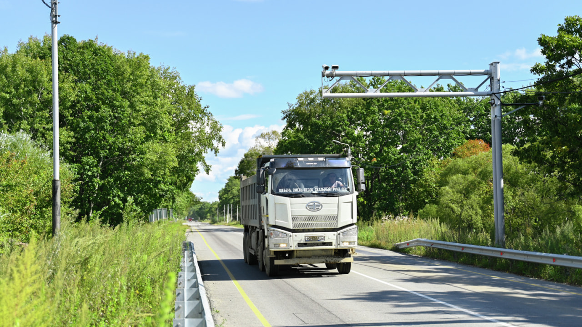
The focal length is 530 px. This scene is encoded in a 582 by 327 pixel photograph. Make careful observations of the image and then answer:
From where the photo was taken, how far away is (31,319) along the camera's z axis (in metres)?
3.74

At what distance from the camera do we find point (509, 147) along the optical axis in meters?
29.5

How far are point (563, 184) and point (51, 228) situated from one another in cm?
1951

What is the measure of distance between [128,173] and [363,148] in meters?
19.2

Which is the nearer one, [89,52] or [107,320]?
[107,320]

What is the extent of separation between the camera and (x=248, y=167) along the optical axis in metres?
76.4

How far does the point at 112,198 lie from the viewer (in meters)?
34.7

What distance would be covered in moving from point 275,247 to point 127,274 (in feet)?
21.8

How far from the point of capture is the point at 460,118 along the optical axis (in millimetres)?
50594

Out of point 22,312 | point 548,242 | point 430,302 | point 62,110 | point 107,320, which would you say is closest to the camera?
point 22,312

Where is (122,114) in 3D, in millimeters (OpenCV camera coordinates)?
(-10887, -3174, 34375)

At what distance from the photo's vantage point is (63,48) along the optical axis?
35312 mm

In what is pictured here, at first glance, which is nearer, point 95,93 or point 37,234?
point 37,234

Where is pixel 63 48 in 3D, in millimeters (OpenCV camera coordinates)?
(-15095, -7600, 35281)

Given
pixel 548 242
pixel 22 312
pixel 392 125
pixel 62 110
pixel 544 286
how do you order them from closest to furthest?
pixel 22 312
pixel 544 286
pixel 548 242
pixel 62 110
pixel 392 125

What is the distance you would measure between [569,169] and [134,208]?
89.9 feet

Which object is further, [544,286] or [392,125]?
[392,125]

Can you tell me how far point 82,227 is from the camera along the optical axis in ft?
46.3

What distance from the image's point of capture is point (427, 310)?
959cm

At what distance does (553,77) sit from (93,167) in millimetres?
26748

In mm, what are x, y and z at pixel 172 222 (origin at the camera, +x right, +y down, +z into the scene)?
(-6604, 3296, 29656)

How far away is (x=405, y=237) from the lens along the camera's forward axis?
2639cm

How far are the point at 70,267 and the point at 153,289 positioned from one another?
1.25 m
